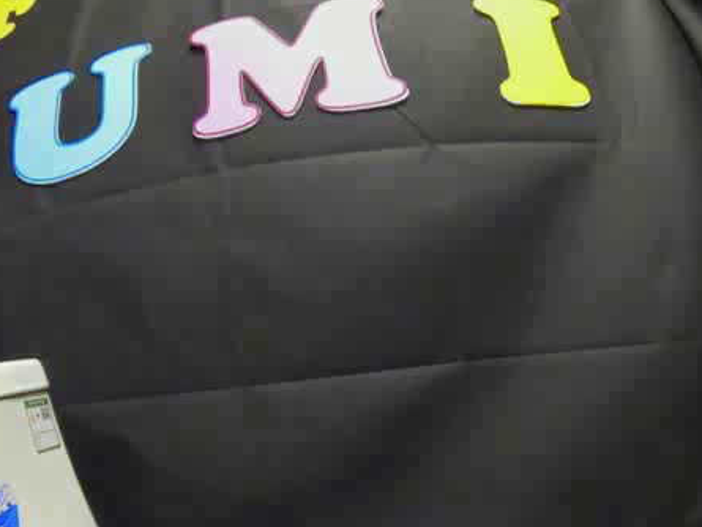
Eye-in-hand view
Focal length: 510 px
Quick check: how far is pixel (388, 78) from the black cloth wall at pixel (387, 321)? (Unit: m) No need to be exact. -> 0.51 meters
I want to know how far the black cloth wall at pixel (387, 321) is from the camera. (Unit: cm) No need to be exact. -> 82 centimeters
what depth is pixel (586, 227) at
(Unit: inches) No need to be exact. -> 32 inches
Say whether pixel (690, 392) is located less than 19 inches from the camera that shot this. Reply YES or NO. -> NO
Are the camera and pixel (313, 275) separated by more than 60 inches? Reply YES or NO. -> NO
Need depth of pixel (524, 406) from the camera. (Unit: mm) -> 783 millimeters
